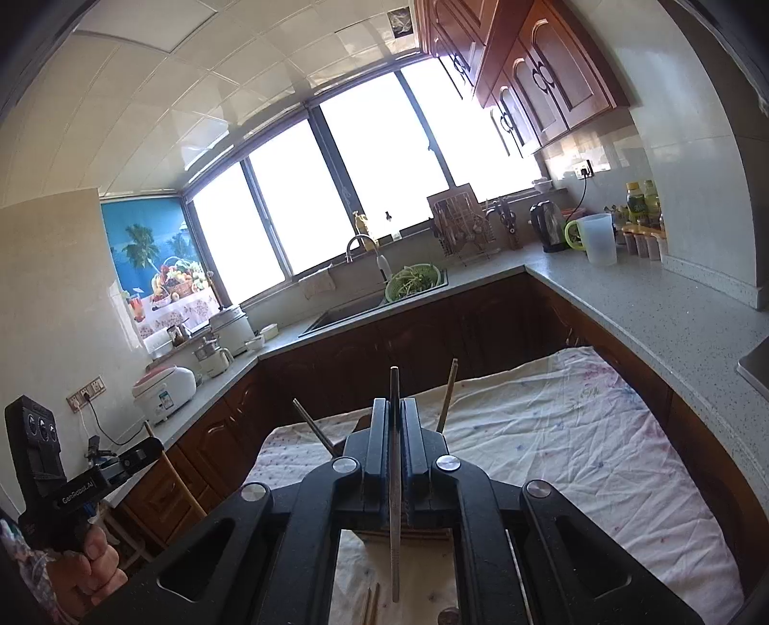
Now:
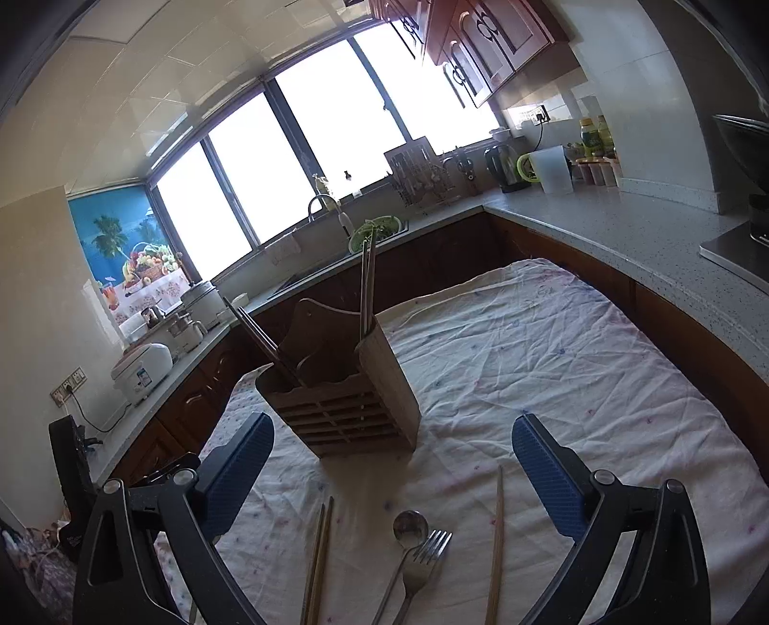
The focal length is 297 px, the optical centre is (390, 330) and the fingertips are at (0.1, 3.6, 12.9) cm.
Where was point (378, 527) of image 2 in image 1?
[423, 616]
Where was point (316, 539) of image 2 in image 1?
[362, 619]
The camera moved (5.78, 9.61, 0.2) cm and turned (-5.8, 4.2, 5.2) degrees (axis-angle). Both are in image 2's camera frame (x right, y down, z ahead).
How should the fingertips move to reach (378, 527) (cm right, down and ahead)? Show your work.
Match in image 1: (423, 616)
Lens distortion: too large to triangulate
Estimated depth ≈ 23.9 cm
Right of the camera ≈ -1.2 cm
Down from the camera ≈ 18.9 cm
Offset = (right, down, depth) - fingertips = (-1.2, 18.9, 23.9) - (0.1, 3.6, 12.9) = (-1.3, 15.3, 11.0) cm
Would closing now pinch that exact spot? no
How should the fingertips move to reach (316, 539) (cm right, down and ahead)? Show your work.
Match in image 1: (362, 619)
Lens distortion: too large to triangulate
Estimated depth ≈ 24.6 cm
Right of the camera ≈ -7.8 cm
Down from the camera ≈ 21.9 cm
Offset = (right, down, depth) - fingertips = (-7.8, 21.9, 24.6) - (0.1, 3.6, 12.9) = (-7.9, 18.3, 11.7) cm
Would closing now pinch that exact spot? no
